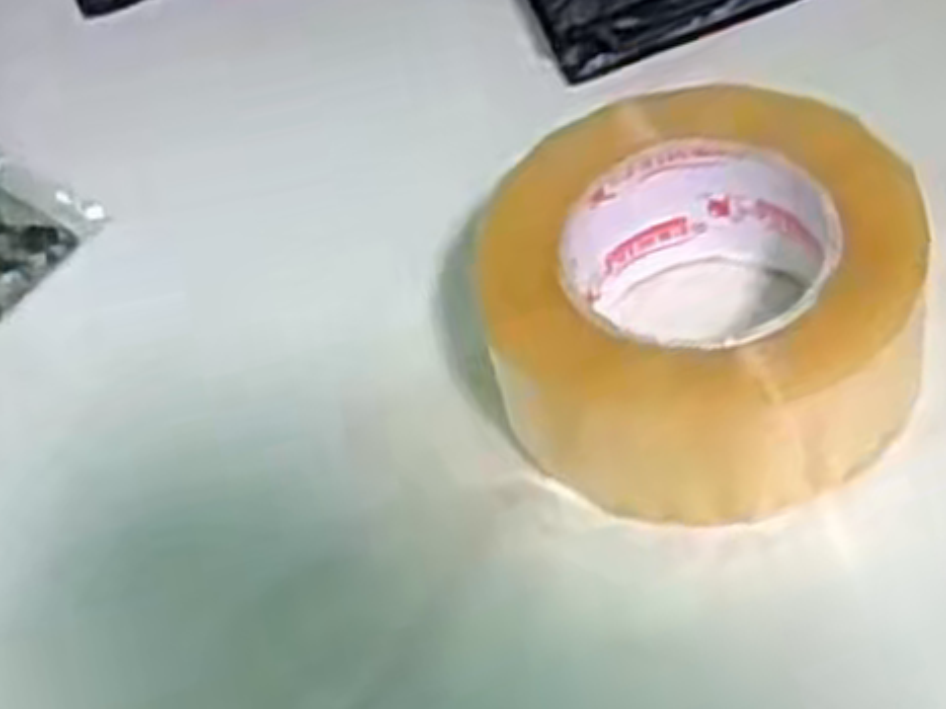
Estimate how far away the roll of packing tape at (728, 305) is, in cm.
46.1
